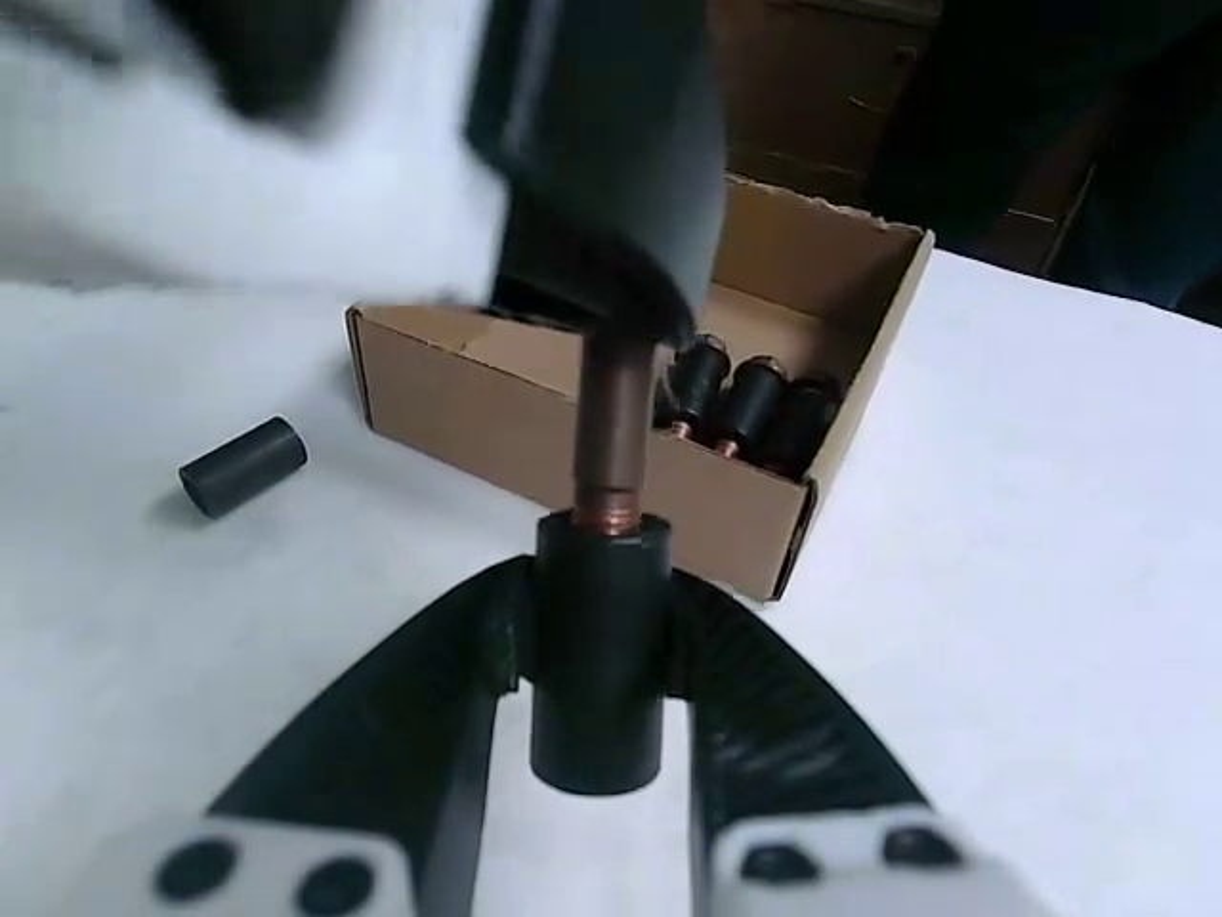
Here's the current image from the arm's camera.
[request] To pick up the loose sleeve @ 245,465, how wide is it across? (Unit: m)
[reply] 0.019
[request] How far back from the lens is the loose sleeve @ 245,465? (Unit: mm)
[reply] 269
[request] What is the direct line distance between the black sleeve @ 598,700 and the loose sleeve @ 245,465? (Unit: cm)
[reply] 18.7
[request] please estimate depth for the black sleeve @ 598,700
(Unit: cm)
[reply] 12.5
